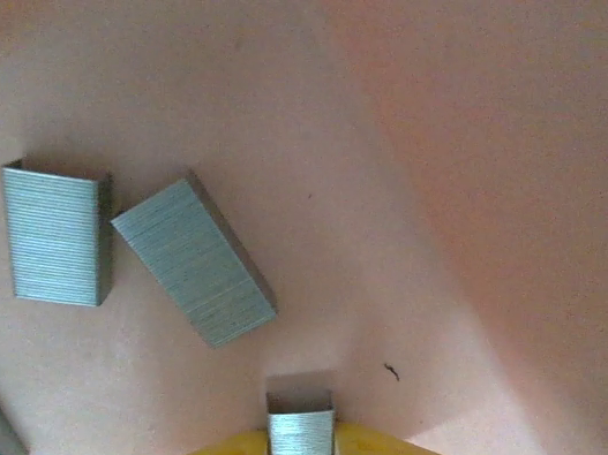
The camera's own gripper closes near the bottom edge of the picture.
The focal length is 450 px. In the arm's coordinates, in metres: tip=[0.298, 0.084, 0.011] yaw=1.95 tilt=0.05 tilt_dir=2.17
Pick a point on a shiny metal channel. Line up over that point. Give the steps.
Shiny metal channel: at (59, 230)
Where the gripper would land: (300, 447)
Offset right in the image: about -0.033 m
Offset up in the image: about 0.052 m
Image right, in the arm's axes = (cos(yaw), sin(yaw)) = (cos(1.95), sin(1.95)) = (-0.370, 0.929)
Image up, in the arm's axes = (-sin(yaw), cos(yaw)) = (-0.929, -0.370)
Move = offset right * image right + offset up * image up = -0.033 * (-0.370, 0.929) + 0.052 * (-0.929, -0.370) = (-0.036, -0.050) m
Goal = tip + move = (0.298, 0.084) + (-0.036, -0.050) = (0.262, 0.034) m
Distance to move = sqrt((-0.036)^2 + (-0.050)^2) = 0.062 m
Lined up before moving (within 0.02 m)? 0.062 >= 0.02, so no
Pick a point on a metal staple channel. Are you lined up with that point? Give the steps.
Metal staple channel: at (177, 230)
Where the gripper would land: (300, 447)
Offset right in the image: about -0.017 m
Offset up in the image: about 0.051 m
Image right, in the arm's axes = (cos(yaw), sin(yaw)) = (cos(1.95), sin(1.95)) = (-0.370, 0.929)
Image up, in the arm's axes = (-sin(yaw), cos(yaw)) = (-0.929, -0.370)
Move = offset right * image right + offset up * image up = -0.017 * (-0.370, 0.929) + 0.051 * (-0.929, -0.370) = (-0.041, -0.035) m
Goal = tip + move = (0.298, 0.084) + (-0.041, -0.035) = (0.257, 0.049) m
Distance to move = sqrt((-0.041)^2 + (-0.035)^2) = 0.054 m
Lined up (within 0.02 m)? 0.054 >= 0.02, so no
